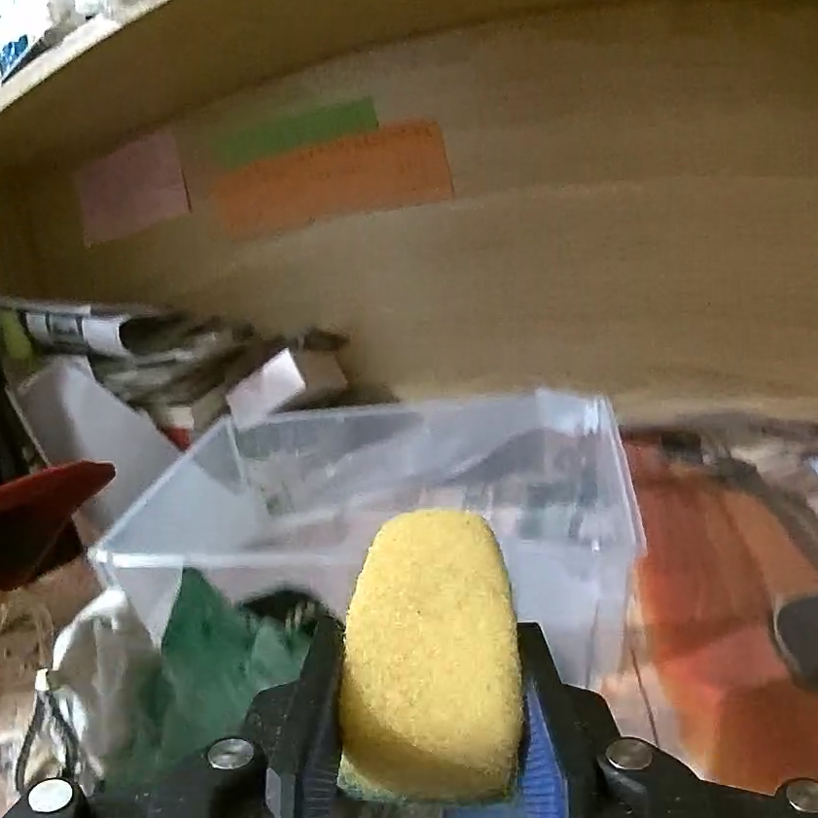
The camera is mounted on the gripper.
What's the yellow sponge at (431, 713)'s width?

My estimate is 1.2 in.

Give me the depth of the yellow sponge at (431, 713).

3.7 in or so.

